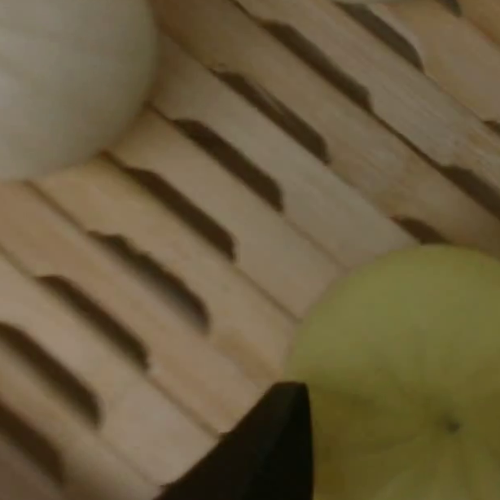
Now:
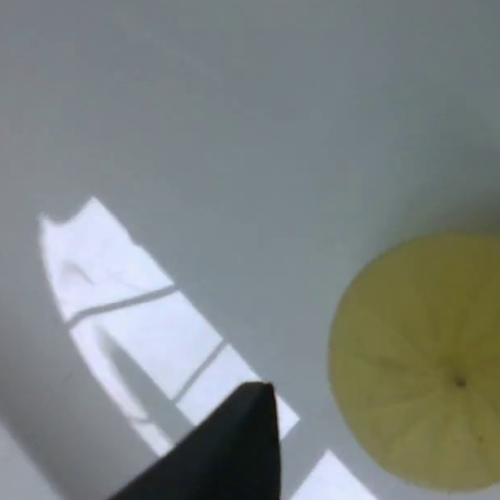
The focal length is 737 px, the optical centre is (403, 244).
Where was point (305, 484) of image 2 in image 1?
out of view
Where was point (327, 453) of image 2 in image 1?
out of view
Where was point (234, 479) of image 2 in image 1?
on the gripper
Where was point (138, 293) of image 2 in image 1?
out of view
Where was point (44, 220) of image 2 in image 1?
out of view
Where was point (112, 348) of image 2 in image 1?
out of view
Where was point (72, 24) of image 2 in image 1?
out of view
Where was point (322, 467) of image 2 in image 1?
out of view
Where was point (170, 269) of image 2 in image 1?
out of view
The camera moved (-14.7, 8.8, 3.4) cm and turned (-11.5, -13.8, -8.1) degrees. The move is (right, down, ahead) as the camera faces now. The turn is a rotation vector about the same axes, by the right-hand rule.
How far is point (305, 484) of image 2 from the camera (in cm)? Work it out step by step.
In image 1: out of view, so can't triangulate
Estimated depth ≈ 21.5 cm
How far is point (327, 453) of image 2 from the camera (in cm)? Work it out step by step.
In image 1: out of view, so can't triangulate
Estimated depth ≈ 21.2 cm
